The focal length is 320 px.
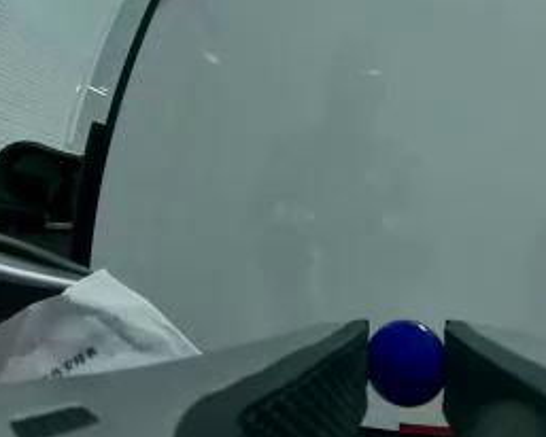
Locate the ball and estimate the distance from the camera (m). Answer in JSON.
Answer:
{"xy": [404, 365], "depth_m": 0.108}

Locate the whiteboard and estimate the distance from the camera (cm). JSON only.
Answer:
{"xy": [464, 94], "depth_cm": 28.8}

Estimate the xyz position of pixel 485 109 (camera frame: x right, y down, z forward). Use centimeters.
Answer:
(22.3, -11.7, 27.8)

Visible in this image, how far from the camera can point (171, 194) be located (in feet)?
1.418

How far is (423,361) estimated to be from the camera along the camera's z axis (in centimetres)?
10.5

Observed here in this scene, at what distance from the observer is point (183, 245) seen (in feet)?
1.381

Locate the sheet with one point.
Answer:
(71, 336)

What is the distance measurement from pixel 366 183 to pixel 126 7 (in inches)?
78.53

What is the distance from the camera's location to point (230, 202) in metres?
0.396

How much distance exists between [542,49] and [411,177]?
0.231 metres

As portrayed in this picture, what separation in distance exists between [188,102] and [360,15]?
252mm

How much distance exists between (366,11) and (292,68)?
0.120 m

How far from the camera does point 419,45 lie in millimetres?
310

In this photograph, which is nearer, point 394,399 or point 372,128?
point 394,399

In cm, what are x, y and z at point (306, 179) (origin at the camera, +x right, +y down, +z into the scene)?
(3.6, -4.3, 35.9)

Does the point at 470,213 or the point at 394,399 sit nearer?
the point at 394,399

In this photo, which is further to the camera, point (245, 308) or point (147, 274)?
point (147, 274)

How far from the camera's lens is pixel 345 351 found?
102 millimetres

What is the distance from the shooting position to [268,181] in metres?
0.377

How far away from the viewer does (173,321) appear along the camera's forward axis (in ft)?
1.393
